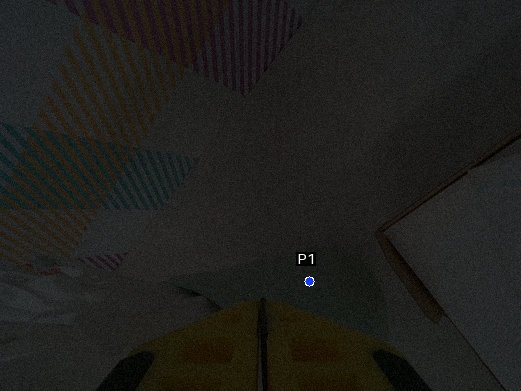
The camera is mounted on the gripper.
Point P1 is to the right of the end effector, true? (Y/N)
Y.
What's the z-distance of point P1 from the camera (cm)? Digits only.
18.7
